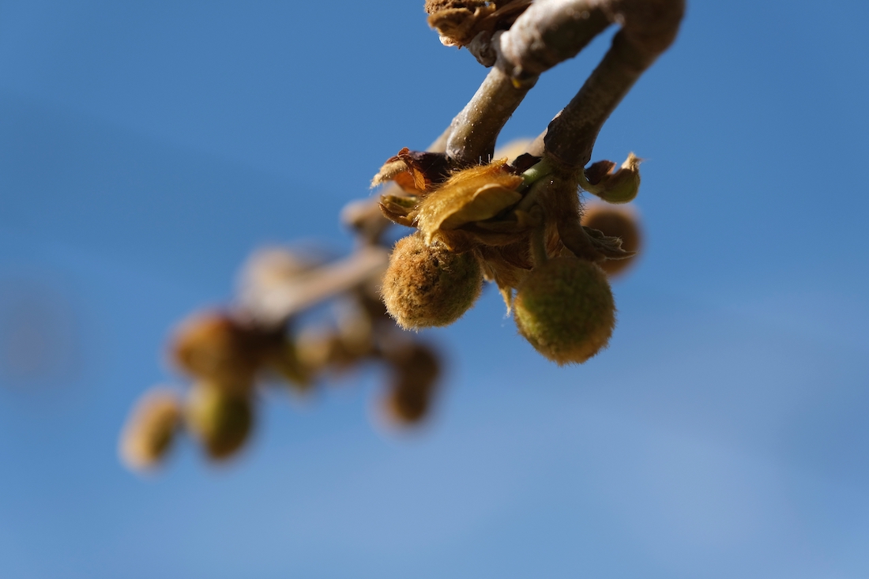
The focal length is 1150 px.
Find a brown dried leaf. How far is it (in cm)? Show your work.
Position in the image: (468, 198)
Edges: (417, 223), (517, 174)
Span in the image = √((517 − 417)² + (223 − 174)²) = 111 px
Real span ≈ 1.1 cm
Distance from the camera = focal length × real span / span in the image = 1150 × 1.1 / 111 = 11.4 cm
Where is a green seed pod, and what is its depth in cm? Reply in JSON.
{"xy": [566, 310], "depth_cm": 10.6}
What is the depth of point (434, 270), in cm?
11.3
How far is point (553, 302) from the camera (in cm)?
10.6
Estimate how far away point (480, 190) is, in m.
0.108
